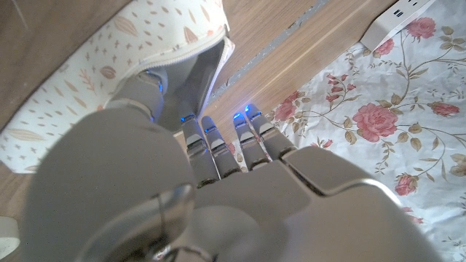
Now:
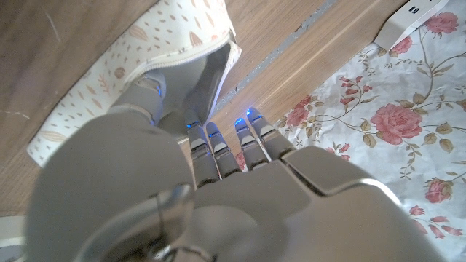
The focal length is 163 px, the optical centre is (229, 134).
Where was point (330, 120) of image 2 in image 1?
[316, 116]
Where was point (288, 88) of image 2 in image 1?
[278, 83]
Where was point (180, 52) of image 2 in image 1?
[174, 50]
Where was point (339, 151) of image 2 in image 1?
[323, 146]
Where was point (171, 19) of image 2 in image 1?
[163, 11]
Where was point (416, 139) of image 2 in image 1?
[391, 137]
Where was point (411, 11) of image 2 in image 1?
[395, 14]
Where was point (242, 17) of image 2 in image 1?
[237, 10]
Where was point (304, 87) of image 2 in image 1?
[293, 83]
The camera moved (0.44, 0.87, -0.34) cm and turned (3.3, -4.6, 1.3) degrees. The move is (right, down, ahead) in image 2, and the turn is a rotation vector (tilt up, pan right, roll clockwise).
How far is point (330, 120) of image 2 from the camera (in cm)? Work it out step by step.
Same point in image 1: (316, 116)
Lens distortion: small
With the camera's turn undone = (316, 116) rotated by (-3.3, 4.6, -1.3) degrees = (333, 123)
Disparity in x = 333 − 330 = 3 px, too small to triangulate
Estimated depth ≈ 40.4 cm
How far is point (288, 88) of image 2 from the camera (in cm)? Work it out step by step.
Same point in image 1: (278, 83)
Lens distortion: small
With the camera's turn undone = (278, 83) rotated by (-3.3, 4.6, -1.3) degrees = (291, 91)
Disparity in x = 291 − 288 = 3 px, too small to triangulate
Estimated depth ≈ 35.2 cm
